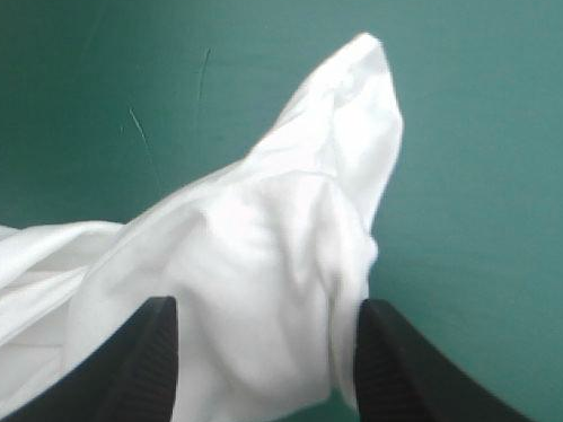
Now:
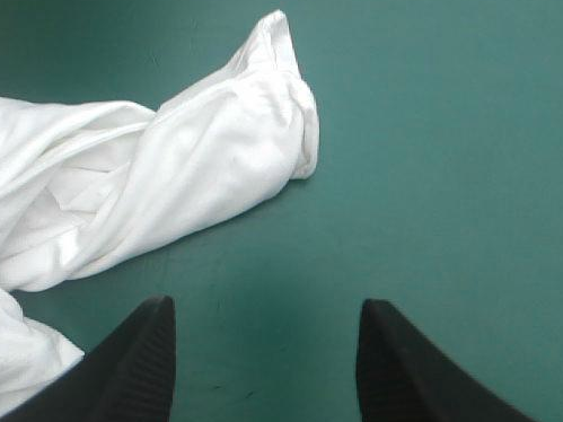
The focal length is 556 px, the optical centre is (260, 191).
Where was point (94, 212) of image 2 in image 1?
hidden
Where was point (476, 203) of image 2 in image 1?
out of view
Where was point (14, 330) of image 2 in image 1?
out of view
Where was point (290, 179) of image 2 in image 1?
hidden
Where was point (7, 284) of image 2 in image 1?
out of view
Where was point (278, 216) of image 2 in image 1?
hidden
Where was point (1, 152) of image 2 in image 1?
out of view
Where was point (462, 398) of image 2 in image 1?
on the gripper
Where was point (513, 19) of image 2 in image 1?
out of view
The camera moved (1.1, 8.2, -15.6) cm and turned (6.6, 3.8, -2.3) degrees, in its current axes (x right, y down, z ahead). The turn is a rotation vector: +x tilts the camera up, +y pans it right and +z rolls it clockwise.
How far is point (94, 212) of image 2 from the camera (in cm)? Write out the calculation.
In image 1: hidden, so can't triangulate
Estimated depth ~ 33.7 cm
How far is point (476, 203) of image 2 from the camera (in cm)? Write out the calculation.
In image 1: out of view, so can't triangulate
Estimated depth ~ 34.0 cm
